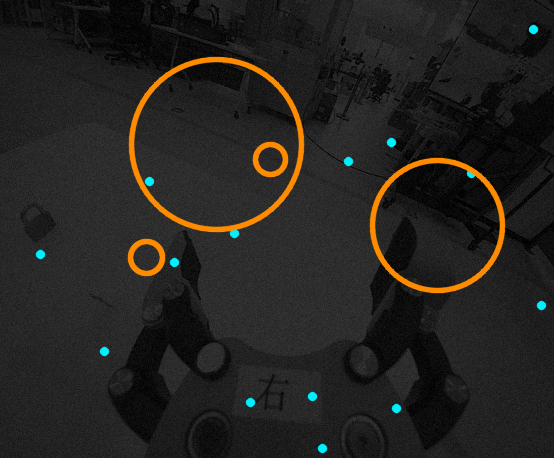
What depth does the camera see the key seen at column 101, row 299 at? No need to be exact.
The camera is 0.3 m from the key seen at column 101, row 299.
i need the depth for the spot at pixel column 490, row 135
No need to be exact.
I'd say 1.6 m.
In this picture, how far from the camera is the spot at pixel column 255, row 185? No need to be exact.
I'd estimate 1.9 m.
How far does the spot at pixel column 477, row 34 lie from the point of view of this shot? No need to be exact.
It's roughly 1.3 m from the lens.
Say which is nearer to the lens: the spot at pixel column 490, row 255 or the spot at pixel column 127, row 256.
The spot at pixel column 127, row 256 is closer to the camera.
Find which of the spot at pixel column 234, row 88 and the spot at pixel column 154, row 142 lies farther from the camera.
That's the spot at pixel column 234, row 88.
